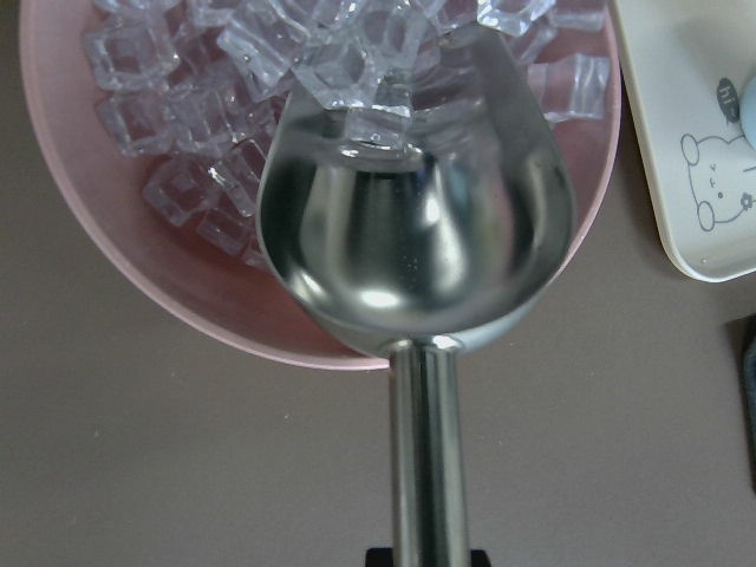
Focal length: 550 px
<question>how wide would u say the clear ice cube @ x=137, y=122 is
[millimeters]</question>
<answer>19 mm.</answer>
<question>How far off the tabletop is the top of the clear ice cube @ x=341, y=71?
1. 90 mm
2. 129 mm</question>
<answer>2. 129 mm</answer>
